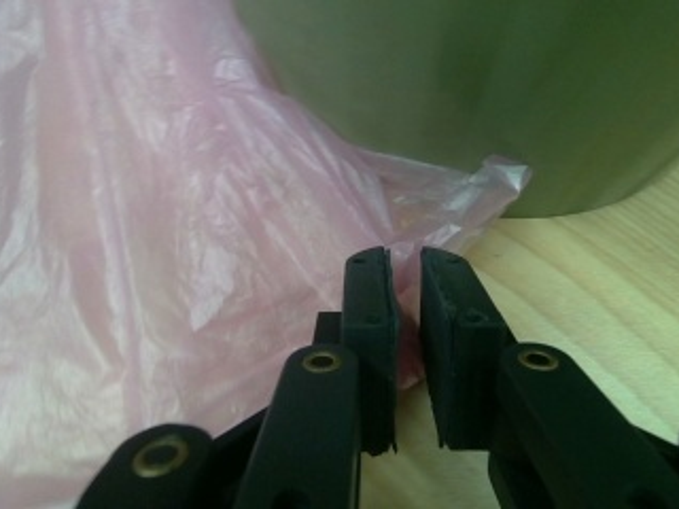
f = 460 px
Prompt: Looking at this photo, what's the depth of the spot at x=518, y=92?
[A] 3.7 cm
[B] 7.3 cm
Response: [B] 7.3 cm

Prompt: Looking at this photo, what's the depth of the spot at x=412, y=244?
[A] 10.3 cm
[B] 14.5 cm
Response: [A] 10.3 cm

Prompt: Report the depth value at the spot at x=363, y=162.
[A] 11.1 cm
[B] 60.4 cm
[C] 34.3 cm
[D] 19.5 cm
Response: [A] 11.1 cm

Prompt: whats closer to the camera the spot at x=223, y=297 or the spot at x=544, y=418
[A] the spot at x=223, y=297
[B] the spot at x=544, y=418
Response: [B] the spot at x=544, y=418

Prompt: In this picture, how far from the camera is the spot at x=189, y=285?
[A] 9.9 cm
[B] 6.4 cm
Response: [A] 9.9 cm

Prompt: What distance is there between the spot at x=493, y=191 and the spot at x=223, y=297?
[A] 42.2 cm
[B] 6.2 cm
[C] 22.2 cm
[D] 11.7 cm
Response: [B] 6.2 cm

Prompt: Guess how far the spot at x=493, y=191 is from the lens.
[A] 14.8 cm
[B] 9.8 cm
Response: [B] 9.8 cm

